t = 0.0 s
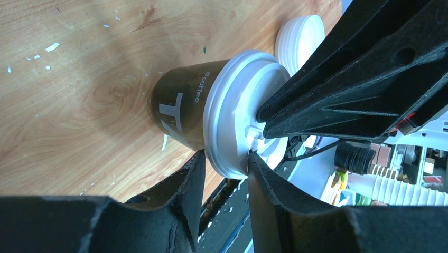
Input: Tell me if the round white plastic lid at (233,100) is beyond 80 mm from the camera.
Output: yes
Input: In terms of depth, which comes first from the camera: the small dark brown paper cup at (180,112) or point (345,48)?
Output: point (345,48)
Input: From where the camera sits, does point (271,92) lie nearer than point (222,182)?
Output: yes
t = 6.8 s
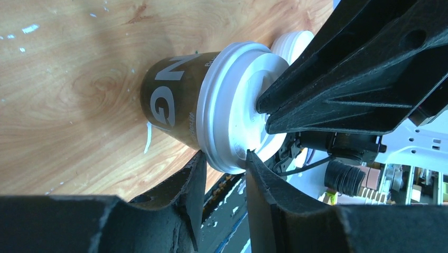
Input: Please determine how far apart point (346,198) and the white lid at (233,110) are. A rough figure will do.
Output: 801 mm
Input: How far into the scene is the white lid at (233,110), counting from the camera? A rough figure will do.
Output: 124 mm
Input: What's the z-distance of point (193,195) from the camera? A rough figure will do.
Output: 79 mm
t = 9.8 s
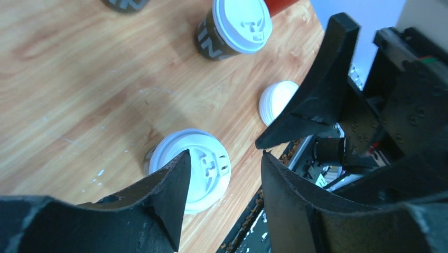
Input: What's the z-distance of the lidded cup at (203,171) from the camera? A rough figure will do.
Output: 240 mm
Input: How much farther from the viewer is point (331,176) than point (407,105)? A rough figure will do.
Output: 414 mm
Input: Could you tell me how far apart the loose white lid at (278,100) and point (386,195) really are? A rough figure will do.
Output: 302 mm
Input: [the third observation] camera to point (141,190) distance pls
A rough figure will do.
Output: 84 mm
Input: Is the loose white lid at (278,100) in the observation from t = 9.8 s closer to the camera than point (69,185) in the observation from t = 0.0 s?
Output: no
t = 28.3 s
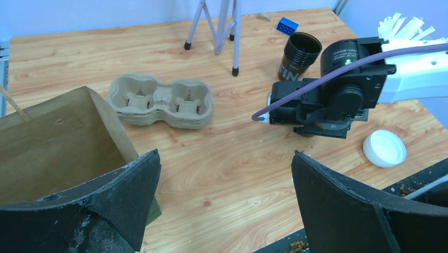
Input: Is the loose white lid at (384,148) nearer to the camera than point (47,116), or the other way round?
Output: point (47,116)
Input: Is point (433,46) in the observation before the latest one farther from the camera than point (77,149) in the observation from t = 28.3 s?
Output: no
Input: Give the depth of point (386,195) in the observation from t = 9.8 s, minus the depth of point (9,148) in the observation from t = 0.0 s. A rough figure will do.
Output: -21 mm
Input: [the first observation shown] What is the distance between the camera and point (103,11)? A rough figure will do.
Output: 160 mm
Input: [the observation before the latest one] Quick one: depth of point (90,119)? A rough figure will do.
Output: 273 mm
